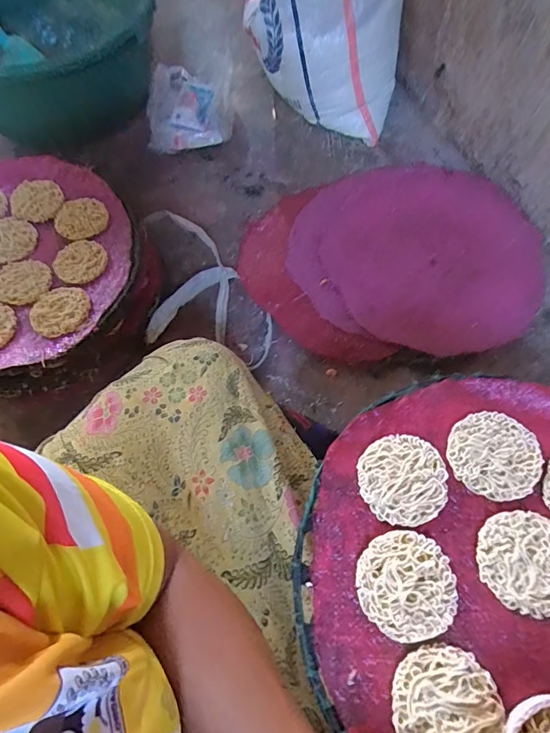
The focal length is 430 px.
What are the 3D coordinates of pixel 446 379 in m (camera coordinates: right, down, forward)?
(0.163, 0.012, 0.410)

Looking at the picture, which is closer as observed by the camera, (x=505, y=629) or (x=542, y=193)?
(x=505, y=629)

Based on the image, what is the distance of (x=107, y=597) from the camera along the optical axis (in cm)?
23.4

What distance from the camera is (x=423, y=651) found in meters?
0.319

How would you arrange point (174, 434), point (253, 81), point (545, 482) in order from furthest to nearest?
1. point (253, 81)
2. point (174, 434)
3. point (545, 482)

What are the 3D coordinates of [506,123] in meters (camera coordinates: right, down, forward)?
(0.371, -0.388, 0.692)

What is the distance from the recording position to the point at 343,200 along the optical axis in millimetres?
775

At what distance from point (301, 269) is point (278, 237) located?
0.082 m

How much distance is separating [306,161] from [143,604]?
2.544 feet

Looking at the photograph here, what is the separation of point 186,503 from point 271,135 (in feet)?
2.399

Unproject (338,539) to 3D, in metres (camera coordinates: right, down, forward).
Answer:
(0.053, 0.145, 0.361)

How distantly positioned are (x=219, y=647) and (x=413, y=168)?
2.659 feet

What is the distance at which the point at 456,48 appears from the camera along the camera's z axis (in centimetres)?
73.6

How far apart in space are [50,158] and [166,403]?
0.479 m

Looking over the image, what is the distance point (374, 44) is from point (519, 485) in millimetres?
770

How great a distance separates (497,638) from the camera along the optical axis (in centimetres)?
32.6

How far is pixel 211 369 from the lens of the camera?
0.507 meters

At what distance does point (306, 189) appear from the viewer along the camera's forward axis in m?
0.797

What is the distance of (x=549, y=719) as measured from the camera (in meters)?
0.298

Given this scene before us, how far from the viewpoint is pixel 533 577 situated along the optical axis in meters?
0.336

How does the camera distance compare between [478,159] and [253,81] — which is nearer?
[478,159]

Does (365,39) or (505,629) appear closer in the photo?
(505,629)

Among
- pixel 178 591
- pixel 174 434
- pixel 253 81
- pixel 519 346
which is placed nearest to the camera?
pixel 178 591
